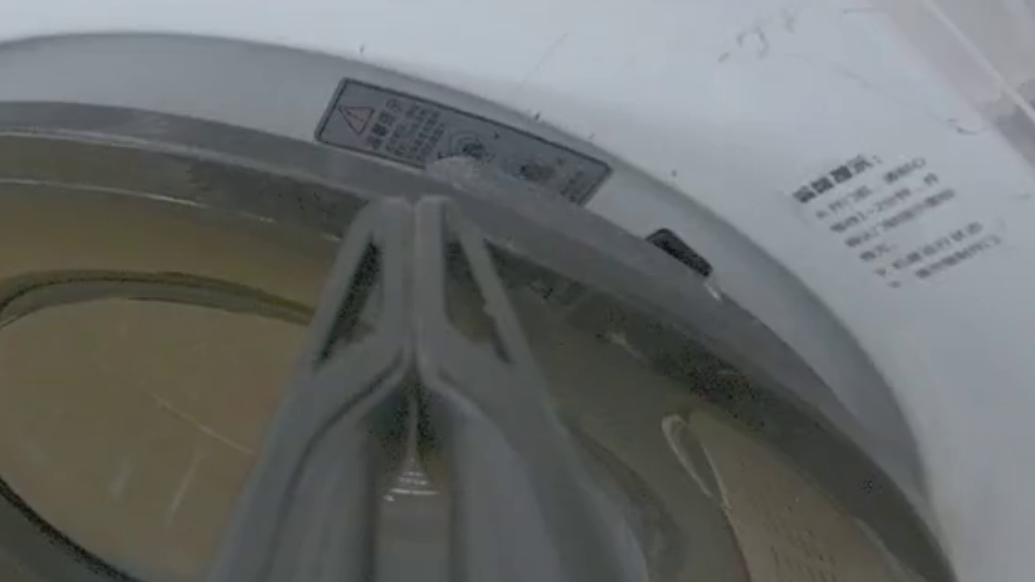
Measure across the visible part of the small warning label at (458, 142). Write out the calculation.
Physical span ≈ 7.4 cm
Opposite edges: (326, 107), (603, 182)
Apparent span = √((603 - 326)² + (182 - 107)²) = 287 px
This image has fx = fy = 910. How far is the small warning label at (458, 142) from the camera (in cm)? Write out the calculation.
Distance = focal length × physical span / apparent span = 910 × 7.4 / 287 = 23.5 cm
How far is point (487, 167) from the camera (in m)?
0.229
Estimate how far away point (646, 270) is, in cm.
21.5
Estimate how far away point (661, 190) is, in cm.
23.8
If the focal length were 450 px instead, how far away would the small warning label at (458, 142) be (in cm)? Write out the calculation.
Distance = focal length × physical span / apparent span = 450 × 7.4 / 287 = 11.6 cm
